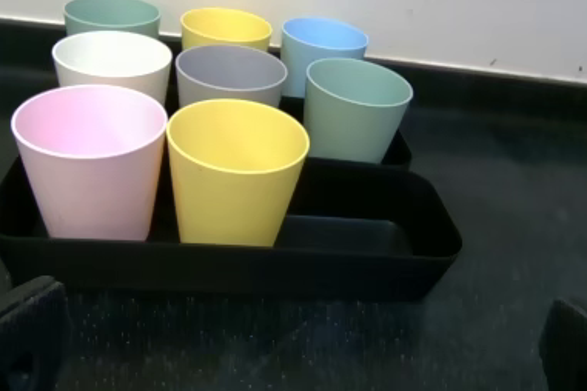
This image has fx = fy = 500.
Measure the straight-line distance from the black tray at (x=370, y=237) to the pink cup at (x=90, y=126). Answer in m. 0.189 m.
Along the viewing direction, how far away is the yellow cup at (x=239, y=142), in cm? 29.6 cm.
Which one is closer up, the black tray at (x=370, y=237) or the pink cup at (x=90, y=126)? The pink cup.
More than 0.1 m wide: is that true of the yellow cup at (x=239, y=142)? No.
